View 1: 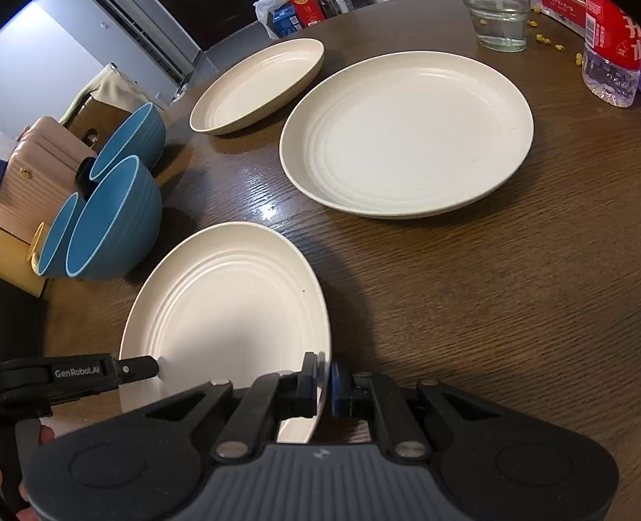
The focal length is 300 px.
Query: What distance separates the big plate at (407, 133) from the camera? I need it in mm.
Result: That's 205 mm.
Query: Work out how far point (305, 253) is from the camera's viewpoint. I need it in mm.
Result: Close to 204 mm.
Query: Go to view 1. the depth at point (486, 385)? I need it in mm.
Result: Close to 125 mm.
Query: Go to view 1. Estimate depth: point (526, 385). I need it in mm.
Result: I'd say 116 mm.
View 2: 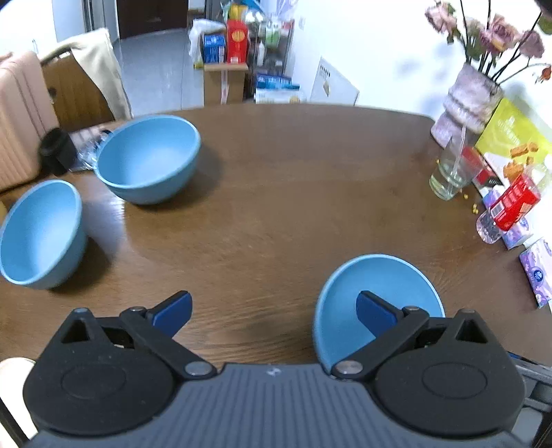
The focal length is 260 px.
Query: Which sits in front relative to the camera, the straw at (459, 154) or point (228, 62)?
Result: The straw at (459, 154) is closest.
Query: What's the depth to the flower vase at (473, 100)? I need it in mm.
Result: It's roughly 405 mm from the lens.
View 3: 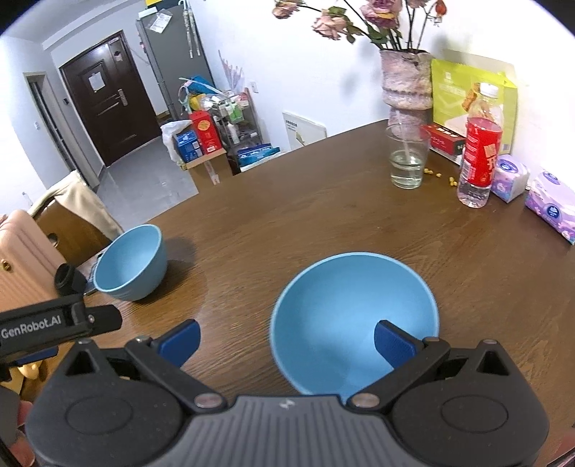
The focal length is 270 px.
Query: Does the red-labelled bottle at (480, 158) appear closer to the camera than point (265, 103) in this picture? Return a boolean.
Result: True
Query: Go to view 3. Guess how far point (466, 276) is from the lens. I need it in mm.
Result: 314 mm from the camera.
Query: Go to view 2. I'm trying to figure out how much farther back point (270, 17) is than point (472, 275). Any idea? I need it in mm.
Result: 1087 mm farther.
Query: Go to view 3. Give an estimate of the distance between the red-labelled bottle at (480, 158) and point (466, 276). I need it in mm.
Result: They're about 191 mm apart.
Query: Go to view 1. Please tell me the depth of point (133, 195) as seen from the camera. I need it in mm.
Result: 222 mm from the camera.
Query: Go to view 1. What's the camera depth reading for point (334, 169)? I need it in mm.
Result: 213 mm, roughly.
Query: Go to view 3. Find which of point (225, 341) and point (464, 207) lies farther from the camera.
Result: Point (464, 207), it's more distant.
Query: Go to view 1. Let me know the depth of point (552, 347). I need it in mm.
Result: 117 mm or so.
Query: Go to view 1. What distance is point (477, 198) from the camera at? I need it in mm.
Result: 143 mm, roughly.
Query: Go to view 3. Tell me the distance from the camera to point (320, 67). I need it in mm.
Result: Point (320, 67) sits about 856 mm away.
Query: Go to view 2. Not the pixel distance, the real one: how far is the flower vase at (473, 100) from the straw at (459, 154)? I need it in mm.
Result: Looks like 219 mm.
